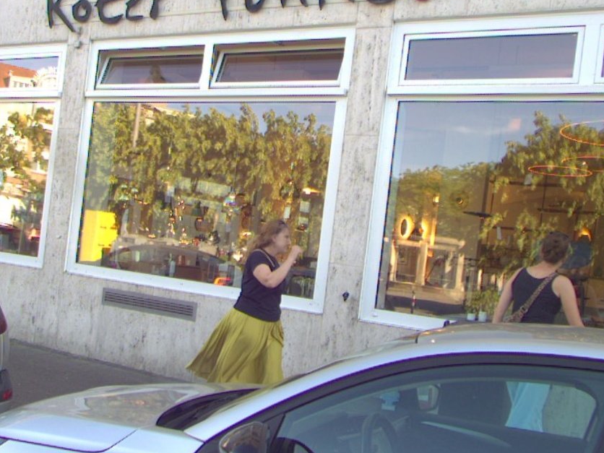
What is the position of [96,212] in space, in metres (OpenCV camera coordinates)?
(-2.46, -0.16, 8.34)

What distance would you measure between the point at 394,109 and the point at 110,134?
3.67 meters

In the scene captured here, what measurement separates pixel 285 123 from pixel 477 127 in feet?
10.3

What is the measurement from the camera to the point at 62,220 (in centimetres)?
807

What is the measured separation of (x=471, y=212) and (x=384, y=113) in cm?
543

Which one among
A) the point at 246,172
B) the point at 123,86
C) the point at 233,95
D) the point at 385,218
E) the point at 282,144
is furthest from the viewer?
the point at 246,172

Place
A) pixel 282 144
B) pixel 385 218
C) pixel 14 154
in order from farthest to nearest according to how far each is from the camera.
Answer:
pixel 14 154, pixel 282 144, pixel 385 218

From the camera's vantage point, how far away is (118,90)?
795 centimetres

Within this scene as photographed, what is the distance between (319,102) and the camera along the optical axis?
22.5 ft

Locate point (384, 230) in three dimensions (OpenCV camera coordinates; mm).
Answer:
(720, 33, 6493)

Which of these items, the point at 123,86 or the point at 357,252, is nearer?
the point at 357,252

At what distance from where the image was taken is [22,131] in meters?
15.0

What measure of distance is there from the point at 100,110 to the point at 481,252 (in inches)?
256

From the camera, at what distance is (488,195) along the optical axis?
11.7 m

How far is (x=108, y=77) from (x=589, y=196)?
36.4ft

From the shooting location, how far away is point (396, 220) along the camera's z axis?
6797 mm

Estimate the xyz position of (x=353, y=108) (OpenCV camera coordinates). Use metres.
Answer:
(0.46, -1.03, 6.65)

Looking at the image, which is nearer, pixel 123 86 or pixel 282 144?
pixel 123 86

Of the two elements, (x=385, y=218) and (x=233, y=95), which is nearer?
(x=385, y=218)

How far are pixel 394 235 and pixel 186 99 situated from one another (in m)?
2.59

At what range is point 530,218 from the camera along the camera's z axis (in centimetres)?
1918

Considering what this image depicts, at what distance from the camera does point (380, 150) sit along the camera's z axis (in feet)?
21.4

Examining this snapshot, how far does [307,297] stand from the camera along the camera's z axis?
23.9 ft
